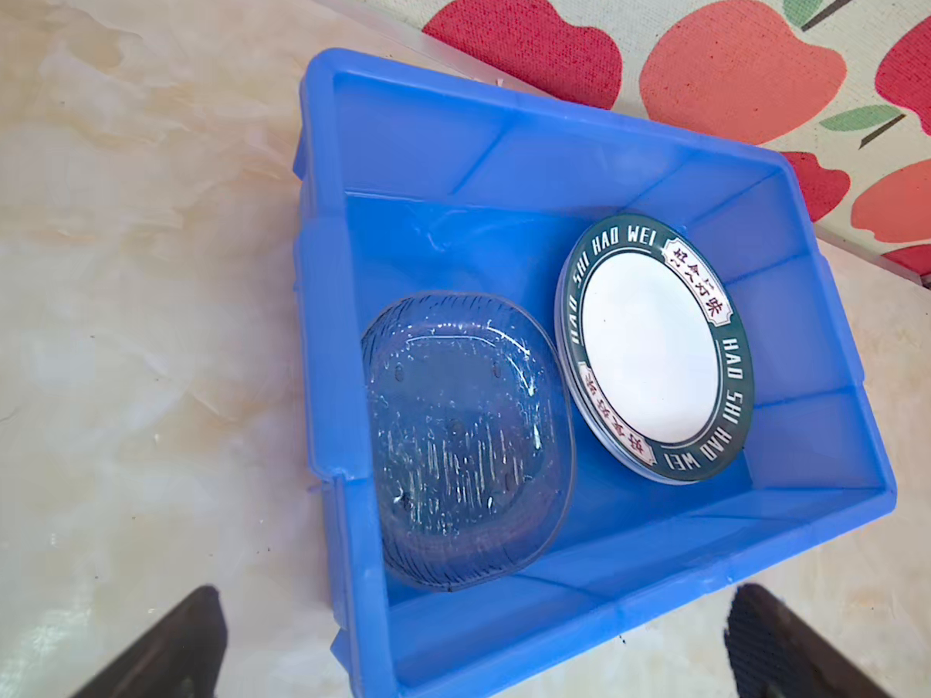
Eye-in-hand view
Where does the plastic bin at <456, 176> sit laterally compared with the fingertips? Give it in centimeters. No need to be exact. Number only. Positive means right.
-1
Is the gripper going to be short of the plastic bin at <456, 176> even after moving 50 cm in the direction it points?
no
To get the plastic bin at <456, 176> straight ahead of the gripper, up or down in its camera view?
up
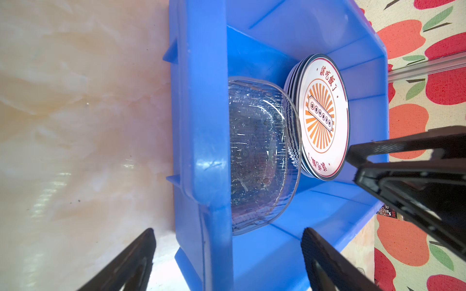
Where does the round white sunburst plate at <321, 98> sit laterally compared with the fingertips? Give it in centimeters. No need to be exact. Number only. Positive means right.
+16
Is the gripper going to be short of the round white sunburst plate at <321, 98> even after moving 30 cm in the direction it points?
no
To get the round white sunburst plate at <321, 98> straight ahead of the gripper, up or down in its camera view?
up
